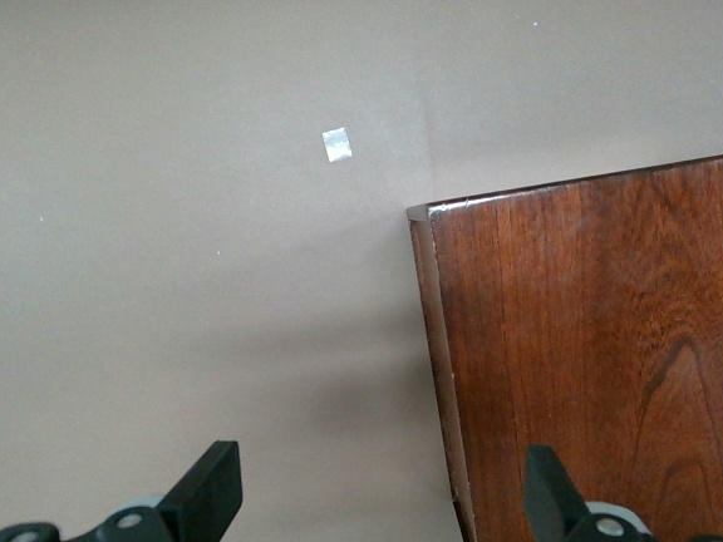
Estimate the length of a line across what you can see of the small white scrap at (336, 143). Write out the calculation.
True size ≈ 3.0 cm
Endpoints: (333, 131), (341, 160)
Size in pixels = √((341 - 333)² + (160 - 131)²) = 30 px
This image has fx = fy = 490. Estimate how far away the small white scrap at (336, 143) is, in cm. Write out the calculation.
Distance = focal length · true size / size in pixels = 490 · 3.0 / 30 = 49.0 cm
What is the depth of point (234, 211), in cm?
49.7
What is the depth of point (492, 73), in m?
0.482
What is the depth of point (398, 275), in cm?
51.4
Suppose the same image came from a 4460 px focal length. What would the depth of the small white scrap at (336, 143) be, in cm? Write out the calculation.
Distance = focal length · true size / size in pixels = 4460 · 3.0 / 30 = 446.0 cm
